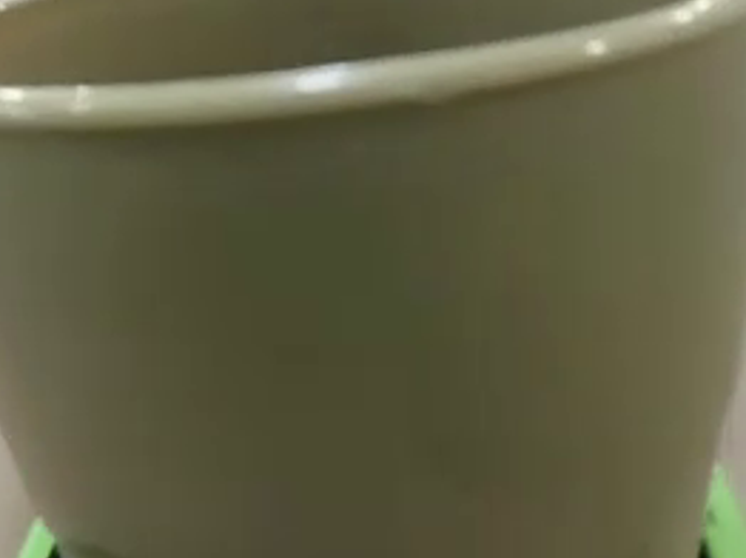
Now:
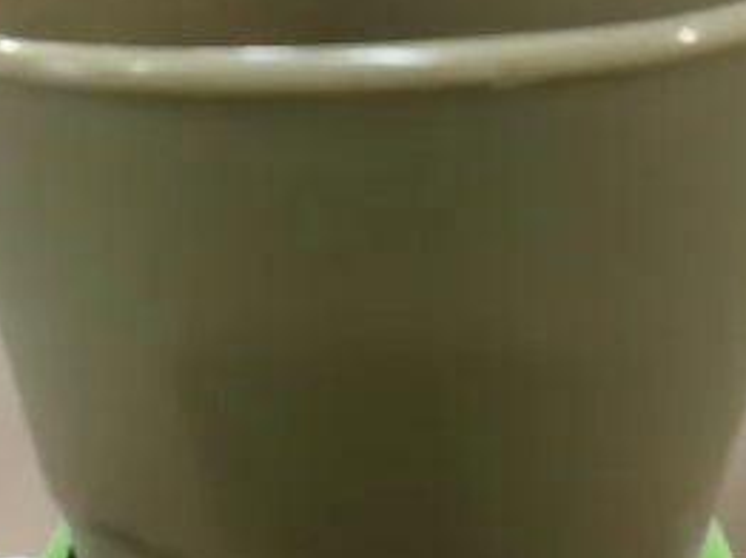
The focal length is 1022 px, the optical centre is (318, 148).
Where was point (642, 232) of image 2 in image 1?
on the gripper
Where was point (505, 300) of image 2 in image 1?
on the gripper
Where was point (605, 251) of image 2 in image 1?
on the gripper
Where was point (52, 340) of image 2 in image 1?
on the gripper
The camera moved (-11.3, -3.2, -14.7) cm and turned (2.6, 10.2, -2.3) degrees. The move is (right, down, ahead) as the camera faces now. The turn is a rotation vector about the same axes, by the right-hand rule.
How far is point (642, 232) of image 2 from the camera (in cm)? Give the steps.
In image 1: it moves with the camera, so can't triangulate
Depth ≈ 6.3 cm
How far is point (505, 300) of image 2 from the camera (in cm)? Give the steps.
In image 1: it moves with the camera, so can't triangulate
Depth ≈ 6.3 cm
